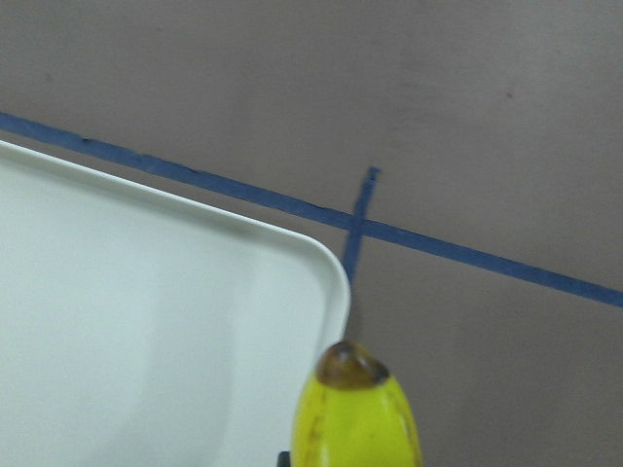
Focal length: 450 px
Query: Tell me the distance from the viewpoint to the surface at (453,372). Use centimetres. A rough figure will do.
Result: 27cm.
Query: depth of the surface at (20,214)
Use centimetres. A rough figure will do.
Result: 25cm.
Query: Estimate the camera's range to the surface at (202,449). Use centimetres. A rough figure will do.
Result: 25cm.
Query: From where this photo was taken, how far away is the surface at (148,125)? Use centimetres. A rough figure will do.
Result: 27cm.
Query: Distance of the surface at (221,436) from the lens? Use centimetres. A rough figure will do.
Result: 25cm.
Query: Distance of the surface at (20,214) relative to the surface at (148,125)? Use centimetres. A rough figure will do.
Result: 9cm.
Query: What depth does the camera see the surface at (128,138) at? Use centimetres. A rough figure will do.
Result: 27cm.
